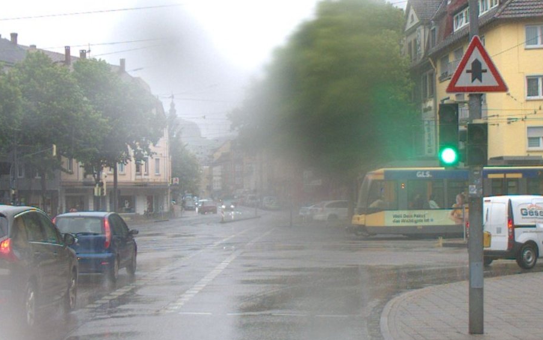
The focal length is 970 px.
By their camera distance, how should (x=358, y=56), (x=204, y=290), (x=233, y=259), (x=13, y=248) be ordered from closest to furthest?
(x=13, y=248), (x=204, y=290), (x=233, y=259), (x=358, y=56)

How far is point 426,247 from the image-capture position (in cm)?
1295

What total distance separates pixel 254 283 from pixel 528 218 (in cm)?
844

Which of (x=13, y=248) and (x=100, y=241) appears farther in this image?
(x=100, y=241)

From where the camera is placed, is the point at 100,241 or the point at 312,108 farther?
the point at 312,108

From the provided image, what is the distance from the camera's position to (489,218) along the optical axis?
2509 cm

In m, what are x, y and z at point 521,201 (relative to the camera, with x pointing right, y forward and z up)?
(6.42, 25.05, -0.78)

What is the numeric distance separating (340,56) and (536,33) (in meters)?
52.8

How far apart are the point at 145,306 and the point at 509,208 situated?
12.0 m

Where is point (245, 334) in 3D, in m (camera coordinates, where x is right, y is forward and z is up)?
(-0.33, 12.35, -2.01)

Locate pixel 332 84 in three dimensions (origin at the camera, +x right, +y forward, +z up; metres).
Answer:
(3.84, 61.33, 5.11)

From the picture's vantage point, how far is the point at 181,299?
17.3 metres

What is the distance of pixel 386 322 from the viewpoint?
1396cm

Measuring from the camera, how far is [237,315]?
49.0ft

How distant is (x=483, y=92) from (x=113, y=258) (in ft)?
32.5

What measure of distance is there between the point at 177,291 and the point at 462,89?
7862 mm

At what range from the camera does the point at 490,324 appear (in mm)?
13734

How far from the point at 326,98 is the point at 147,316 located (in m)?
50.3

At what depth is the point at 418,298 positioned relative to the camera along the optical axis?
17365mm

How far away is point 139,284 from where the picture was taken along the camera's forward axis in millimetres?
19810

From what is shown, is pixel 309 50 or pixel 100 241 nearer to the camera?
pixel 100 241

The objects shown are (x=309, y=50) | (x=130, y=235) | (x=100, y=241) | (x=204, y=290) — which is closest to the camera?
(x=204, y=290)

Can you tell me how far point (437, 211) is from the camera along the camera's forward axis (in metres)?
42.4
